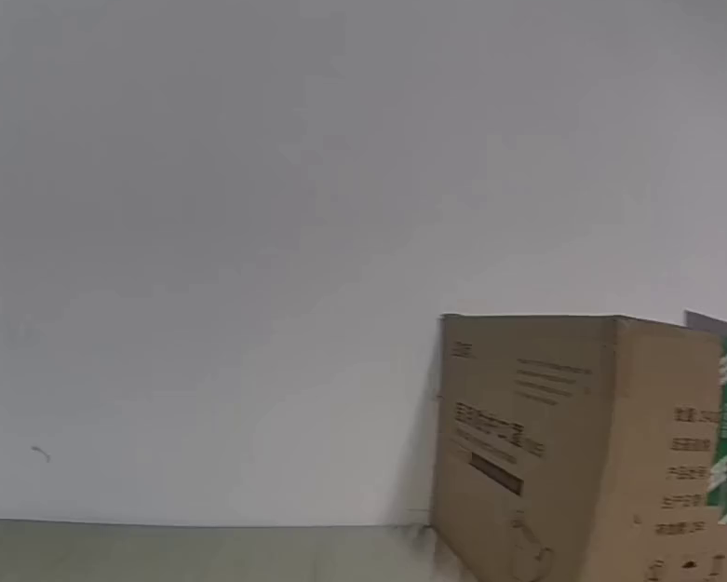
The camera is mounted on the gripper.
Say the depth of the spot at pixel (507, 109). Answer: Maybe 1.35 metres.
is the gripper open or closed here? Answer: can't tell, no gripper in view
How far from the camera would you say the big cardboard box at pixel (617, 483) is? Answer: The big cardboard box at pixel (617, 483) sits about 0.66 metres away.
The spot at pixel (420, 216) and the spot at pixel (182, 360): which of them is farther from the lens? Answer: It would be the spot at pixel (420, 216).
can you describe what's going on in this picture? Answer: a brown cardboard box with dark printed text on its sides stands against a plain pale wall. part of something green and white peeks in at the right edge, and a strip of pale greenish surface runs along the bottom left.
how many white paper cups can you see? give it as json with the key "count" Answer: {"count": 0}
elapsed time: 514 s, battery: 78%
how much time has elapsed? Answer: 514 seconds have elapsed.
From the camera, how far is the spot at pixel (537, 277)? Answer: Maybe 1.34 metres.
